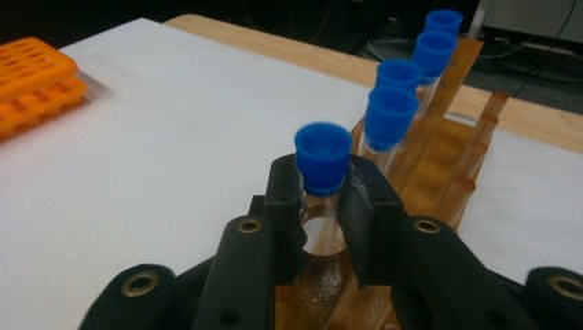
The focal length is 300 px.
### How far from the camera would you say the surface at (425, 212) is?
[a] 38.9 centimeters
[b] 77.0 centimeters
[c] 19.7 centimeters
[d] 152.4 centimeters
[c]

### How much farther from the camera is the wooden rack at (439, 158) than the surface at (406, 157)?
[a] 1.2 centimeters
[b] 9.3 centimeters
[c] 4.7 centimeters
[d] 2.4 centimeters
[b]

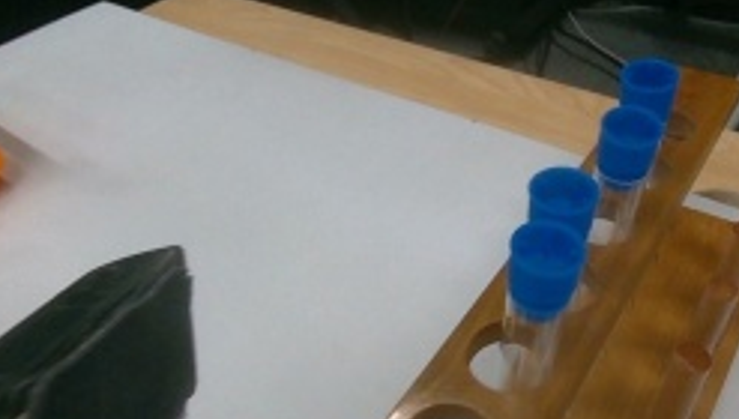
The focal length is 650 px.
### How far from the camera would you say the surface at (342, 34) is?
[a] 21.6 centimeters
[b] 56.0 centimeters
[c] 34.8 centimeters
[b]

